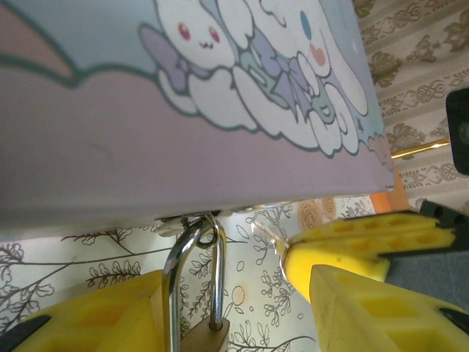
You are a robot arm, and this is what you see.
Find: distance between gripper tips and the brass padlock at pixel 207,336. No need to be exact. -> roughly 1 in
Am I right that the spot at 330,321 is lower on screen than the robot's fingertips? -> yes
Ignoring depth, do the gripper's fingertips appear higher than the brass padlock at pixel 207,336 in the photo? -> yes
